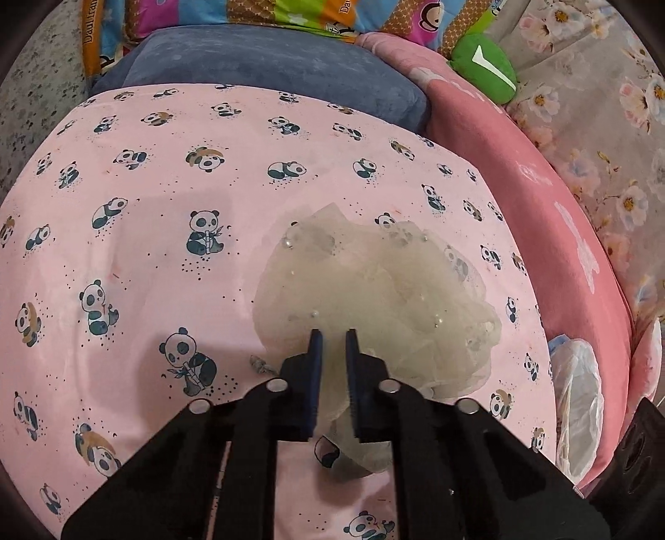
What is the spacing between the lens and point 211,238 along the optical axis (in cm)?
15.3

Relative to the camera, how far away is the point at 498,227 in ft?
0.998

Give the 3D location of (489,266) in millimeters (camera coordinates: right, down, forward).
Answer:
(174, -3, 248)

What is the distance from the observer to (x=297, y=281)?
160 millimetres

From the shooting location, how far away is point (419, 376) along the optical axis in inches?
5.89

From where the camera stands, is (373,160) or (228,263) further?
(373,160)

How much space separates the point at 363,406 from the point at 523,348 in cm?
24.5

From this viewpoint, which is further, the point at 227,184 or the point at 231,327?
the point at 227,184

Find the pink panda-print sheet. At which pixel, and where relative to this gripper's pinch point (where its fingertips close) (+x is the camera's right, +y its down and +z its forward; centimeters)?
[174,137], offset (-14.9, -15.9, 5.2)

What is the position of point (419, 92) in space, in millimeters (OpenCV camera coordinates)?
(228, -472, 535)

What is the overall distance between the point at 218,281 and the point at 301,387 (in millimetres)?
90

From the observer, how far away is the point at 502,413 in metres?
0.167

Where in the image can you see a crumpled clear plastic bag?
(577,398)

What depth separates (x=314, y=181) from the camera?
206 millimetres

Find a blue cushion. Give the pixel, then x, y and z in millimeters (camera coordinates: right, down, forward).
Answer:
[266,66], at (-119, -359, 335)

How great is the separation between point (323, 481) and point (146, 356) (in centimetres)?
12.2

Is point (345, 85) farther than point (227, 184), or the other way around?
point (345, 85)

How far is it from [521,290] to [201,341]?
1.104ft

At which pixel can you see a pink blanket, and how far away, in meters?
(540,199), 0.373 meters

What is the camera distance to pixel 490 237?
10.95 inches

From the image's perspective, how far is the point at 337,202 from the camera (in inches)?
8.03
